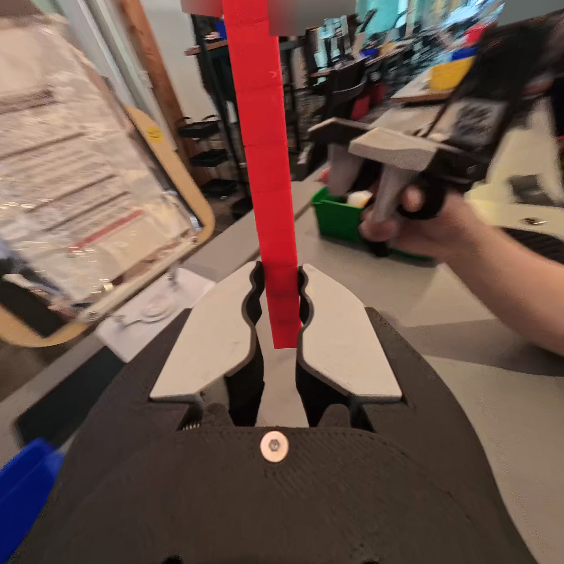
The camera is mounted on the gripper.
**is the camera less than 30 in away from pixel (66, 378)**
Yes.

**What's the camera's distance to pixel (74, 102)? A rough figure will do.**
12 in.

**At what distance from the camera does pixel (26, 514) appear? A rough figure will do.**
10 in.

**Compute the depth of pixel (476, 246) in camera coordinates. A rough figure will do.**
10 in.

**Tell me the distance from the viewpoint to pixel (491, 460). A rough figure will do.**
10 in.

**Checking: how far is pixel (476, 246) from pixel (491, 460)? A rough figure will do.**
9 in.

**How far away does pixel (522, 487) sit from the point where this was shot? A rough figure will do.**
10 in.

